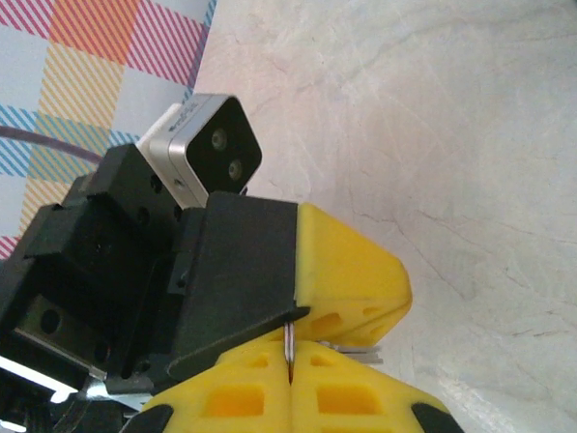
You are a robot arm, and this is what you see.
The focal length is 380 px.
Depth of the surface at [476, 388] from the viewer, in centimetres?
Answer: 18.6 cm
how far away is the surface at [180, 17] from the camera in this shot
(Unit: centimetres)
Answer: 51.1 cm
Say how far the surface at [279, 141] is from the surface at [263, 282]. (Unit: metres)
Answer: 0.252 m
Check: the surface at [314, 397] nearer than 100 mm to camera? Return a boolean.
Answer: true
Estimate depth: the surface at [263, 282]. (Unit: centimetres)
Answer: 9.9 cm
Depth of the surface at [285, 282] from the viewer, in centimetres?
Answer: 9.7 cm
